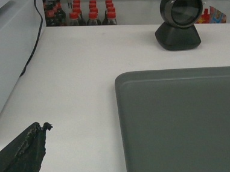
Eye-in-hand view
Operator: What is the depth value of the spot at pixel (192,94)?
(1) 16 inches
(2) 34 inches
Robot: (1)
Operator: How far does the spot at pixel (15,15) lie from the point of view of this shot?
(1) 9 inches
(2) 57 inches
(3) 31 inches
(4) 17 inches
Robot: (4)
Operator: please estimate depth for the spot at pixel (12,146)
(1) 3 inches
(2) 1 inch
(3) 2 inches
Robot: (1)
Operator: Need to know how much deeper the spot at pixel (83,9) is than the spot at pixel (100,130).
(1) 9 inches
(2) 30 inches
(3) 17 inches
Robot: (2)
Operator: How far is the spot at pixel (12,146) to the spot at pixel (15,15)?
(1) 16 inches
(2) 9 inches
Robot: (1)
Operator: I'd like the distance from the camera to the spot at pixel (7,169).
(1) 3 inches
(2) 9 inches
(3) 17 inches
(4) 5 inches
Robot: (1)
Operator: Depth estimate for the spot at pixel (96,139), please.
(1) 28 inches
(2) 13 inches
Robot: (2)
